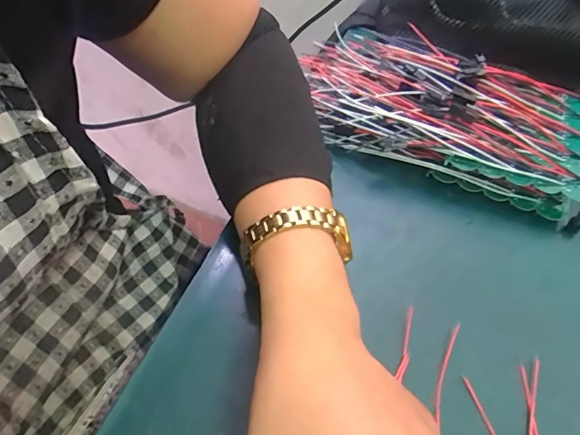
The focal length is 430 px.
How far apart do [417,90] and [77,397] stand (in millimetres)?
303

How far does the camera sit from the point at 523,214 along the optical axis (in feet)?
0.963

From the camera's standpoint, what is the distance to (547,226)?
291mm

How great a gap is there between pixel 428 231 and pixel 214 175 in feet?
0.482

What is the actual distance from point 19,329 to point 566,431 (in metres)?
0.289

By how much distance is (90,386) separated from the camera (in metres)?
0.264

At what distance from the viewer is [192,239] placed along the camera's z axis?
38.4cm

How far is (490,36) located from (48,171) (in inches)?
14.45

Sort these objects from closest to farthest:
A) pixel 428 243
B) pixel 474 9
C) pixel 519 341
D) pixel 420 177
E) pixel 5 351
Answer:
pixel 5 351
pixel 519 341
pixel 428 243
pixel 420 177
pixel 474 9

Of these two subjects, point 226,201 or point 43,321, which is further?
point 226,201

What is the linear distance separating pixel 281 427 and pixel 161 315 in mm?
167

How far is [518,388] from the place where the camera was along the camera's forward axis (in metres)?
0.230

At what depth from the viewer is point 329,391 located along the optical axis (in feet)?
0.556

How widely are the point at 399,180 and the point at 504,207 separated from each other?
7.3 centimetres

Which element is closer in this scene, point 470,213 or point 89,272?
point 89,272

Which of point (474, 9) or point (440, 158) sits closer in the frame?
point (440, 158)

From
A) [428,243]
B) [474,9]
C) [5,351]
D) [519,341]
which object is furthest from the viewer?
[474,9]

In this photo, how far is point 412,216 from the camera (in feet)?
0.960

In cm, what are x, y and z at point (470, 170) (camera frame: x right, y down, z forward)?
(12.3, -3.2, 29.1)

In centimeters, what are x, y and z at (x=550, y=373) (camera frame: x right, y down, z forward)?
(14.7, 8.7, 23.9)

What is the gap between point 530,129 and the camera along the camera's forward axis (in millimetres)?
297

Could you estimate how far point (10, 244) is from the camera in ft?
0.514

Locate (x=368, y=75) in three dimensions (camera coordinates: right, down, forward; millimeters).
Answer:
(63, -113, 342)
